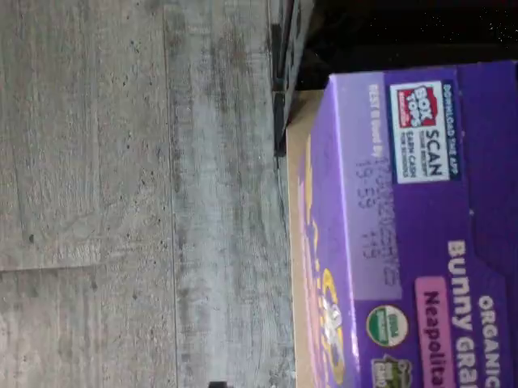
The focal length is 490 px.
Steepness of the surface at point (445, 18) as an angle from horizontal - 47°
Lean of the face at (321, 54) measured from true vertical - 7°
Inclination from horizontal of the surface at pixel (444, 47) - 20°
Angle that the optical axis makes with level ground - 84°
